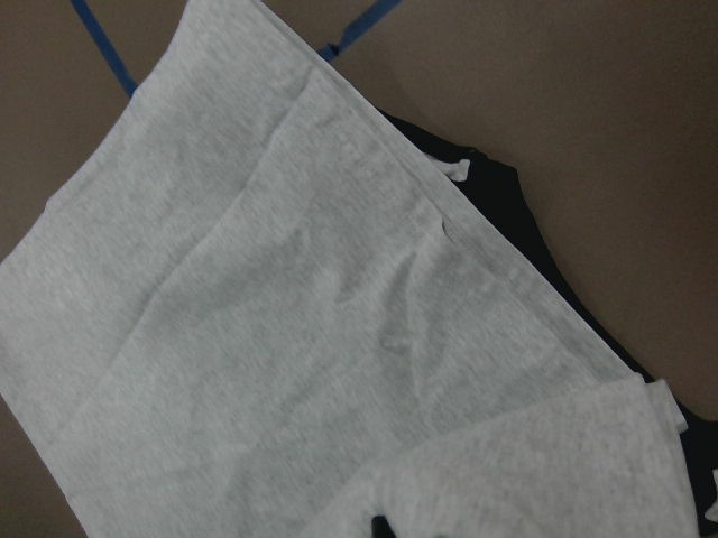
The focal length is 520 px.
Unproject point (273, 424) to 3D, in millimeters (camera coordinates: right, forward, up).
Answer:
(-53, 315, -95)

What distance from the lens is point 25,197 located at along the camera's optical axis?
1.255 ft

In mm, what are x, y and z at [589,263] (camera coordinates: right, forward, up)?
(117, 264, 2)

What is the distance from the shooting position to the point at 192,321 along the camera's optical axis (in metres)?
0.333

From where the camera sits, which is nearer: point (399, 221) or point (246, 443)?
point (399, 221)

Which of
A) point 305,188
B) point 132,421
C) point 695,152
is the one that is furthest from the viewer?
point 132,421

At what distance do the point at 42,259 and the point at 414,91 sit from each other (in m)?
0.279

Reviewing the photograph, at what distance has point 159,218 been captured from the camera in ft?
1.118

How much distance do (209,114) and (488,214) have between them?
0.183m

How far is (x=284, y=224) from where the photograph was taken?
31.2 centimetres

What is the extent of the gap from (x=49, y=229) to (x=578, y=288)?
342 mm

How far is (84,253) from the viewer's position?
35.4 cm

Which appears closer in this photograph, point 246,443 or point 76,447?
point 246,443

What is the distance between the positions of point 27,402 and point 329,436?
0.231 meters

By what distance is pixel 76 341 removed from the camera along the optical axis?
35.9 centimetres

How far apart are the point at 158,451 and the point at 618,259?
11.84 inches

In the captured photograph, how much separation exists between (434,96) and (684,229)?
0.473ft

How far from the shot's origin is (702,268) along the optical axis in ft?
0.815

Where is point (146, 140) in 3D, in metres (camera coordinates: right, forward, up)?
(-0.140, 0.339, 0.083)

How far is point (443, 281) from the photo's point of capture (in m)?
0.284

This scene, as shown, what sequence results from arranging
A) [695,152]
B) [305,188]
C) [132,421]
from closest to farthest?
[695,152] → [305,188] → [132,421]

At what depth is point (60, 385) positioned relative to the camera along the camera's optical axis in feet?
1.192
